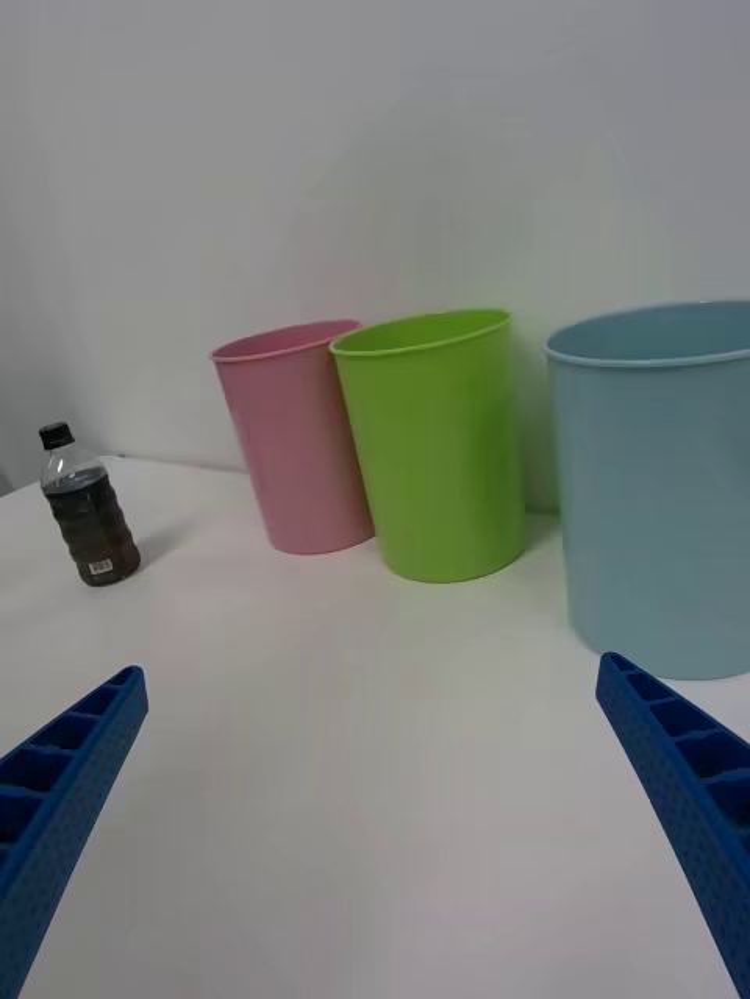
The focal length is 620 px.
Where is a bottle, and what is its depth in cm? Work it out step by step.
Pixel: (88, 509)
Edges: (52, 425), (115, 583)
Span in the image = √((115 − 52)² + (583 − 425)²) = 170 px
True span ≈ 18.0 cm
Depth = focal length × true span ÷ span in the image = 620 × 18.0 ÷ 170 = 65.6 cm
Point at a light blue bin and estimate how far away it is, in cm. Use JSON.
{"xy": [664, 486], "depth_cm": 33.5}
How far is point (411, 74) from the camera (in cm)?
49.0
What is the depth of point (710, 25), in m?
0.371
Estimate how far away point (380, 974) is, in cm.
28.7
